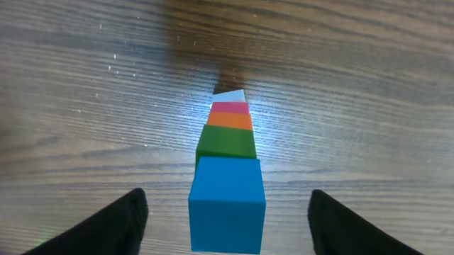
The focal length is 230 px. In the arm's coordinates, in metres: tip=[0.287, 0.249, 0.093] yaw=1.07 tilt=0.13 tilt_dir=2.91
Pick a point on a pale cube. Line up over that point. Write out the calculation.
Pale cube: pixel (230, 95)
Going straight down, the gripper lands at: (226, 201)
Gap right in the image ~ -0.002 m
Gap up in the image ~ 0.023 m
Image right, in the arm's axes = (cos(yaw), sin(yaw)) = (cos(1.07), sin(1.07)) = (0.480, 0.877)
Image up, in the arm's axes = (-sin(yaw), cos(yaw)) = (-0.877, 0.480)
Move = gap right * image right + gap up * image up = -0.002 * (0.480, 0.877) + 0.023 * (-0.877, 0.480) = (-0.021, 0.009) m
New position = tip + move = (0.287, 0.249) + (-0.021, 0.009) = (0.266, 0.258) m
Distance to move = sqrt((-0.021)**2 + 0.009**2) = 0.023 m
Lined up to begin with (within 0.02 m)? 0.023 >= 0.02, so no
